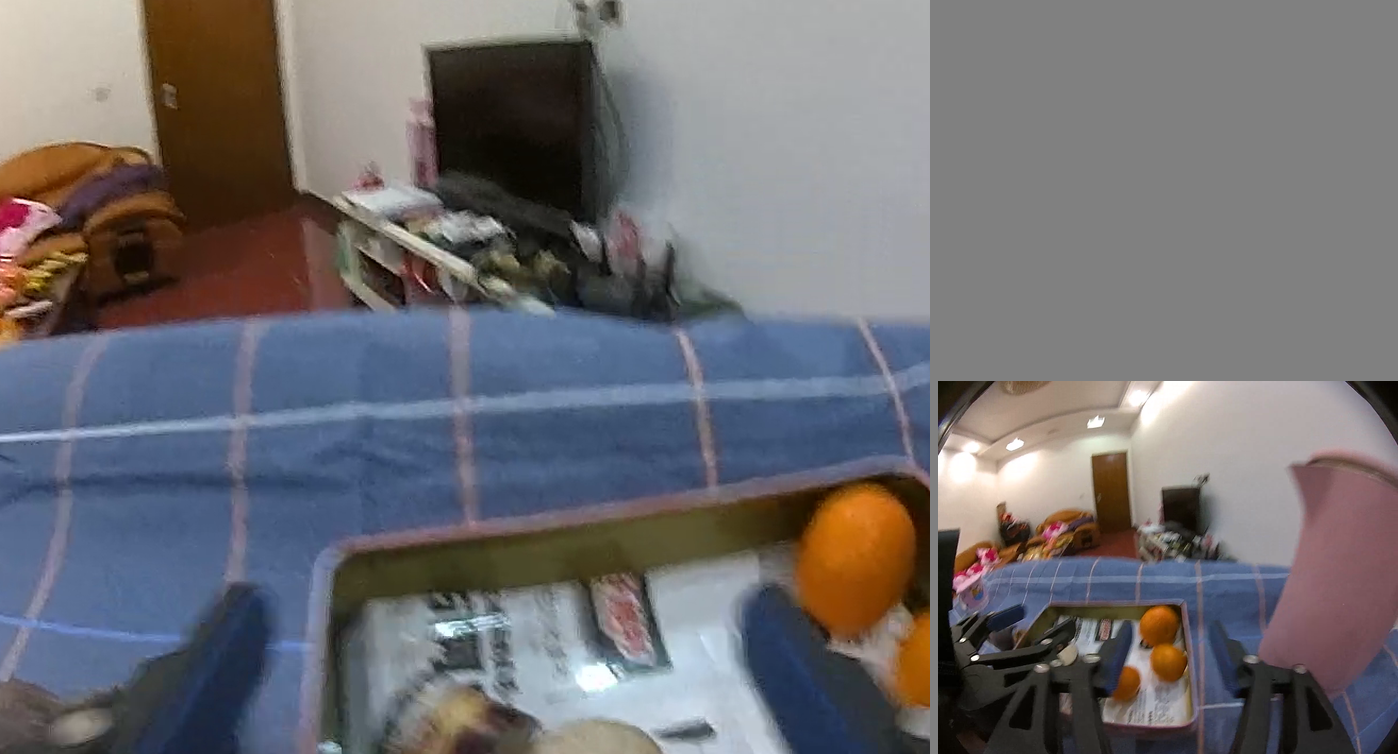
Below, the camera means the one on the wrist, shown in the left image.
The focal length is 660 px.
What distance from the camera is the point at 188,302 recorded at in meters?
2.863

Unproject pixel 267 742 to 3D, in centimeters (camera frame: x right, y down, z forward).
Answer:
(-6.2, 10.9, 16.8)

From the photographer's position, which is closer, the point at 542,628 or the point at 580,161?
the point at 542,628

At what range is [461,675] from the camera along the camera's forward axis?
184 mm

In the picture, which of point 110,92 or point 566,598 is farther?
point 110,92

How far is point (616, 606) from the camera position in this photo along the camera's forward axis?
0.655 ft

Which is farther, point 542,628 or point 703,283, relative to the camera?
point 703,283

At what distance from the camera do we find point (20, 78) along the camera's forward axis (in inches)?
118.49

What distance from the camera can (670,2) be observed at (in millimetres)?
1205

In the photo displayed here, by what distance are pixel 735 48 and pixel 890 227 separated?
0.478 metres

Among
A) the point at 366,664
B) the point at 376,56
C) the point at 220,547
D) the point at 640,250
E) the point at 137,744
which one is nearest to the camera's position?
the point at 137,744

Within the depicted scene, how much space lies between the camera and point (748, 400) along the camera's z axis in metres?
0.233

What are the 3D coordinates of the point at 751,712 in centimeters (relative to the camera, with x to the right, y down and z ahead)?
(8.5, 10.0, 16.2)

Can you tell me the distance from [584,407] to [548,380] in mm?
17

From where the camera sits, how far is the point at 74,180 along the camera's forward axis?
3.119m

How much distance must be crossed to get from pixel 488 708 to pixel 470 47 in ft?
5.986

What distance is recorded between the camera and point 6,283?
1.660m

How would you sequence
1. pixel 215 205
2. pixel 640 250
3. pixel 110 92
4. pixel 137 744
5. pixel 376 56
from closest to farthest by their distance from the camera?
pixel 137 744
pixel 640 250
pixel 376 56
pixel 110 92
pixel 215 205

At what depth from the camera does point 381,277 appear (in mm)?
2190

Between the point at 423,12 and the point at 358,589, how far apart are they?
2.476 meters

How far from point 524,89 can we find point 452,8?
775 millimetres

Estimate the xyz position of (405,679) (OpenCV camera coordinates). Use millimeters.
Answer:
(-19, 91, 182)

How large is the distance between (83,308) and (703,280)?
2006 millimetres
